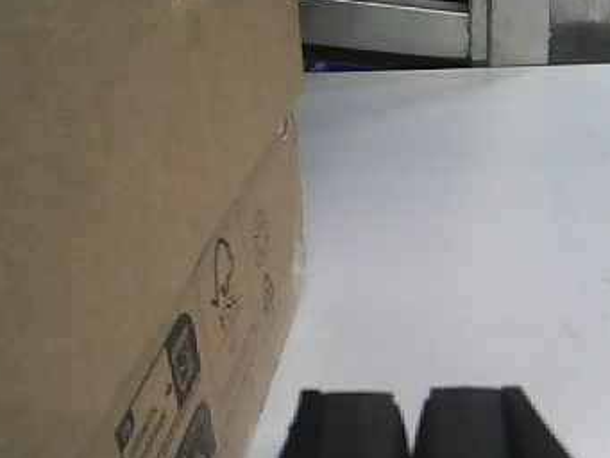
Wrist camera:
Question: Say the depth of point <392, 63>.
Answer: 72 cm

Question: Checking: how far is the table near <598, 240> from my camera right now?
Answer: 46 cm

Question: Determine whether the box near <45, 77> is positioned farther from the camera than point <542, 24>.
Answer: No

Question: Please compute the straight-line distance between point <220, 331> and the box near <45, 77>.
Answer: 15 cm

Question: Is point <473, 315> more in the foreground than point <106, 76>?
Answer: No

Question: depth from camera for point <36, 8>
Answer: 18 cm

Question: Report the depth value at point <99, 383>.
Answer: 21 cm

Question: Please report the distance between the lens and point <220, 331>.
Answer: 31 cm

